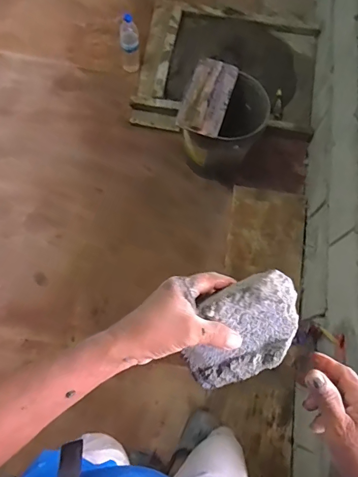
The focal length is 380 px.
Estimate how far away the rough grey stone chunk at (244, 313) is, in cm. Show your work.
Edges: (182, 354), (296, 308)
Actual size: about 14.0 cm
Size in pixels = sqrt((296 - 182)^2 + (354 - 308)^2) = 123 px
Distance = focal length * actual size / size in pixels = 380 * 14.0 / 123 = 43.3 cm
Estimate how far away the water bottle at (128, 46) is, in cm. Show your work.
Edges: (128, 13), (129, 72)
Actual size: about 25.3 cm
Size in pixels = sqrt((129 - 128)^2 + (72 - 13)^2) = 59 px
Distance = focal length * actual size / size in pixels = 380 * 25.3 / 59 = 162.9 cm
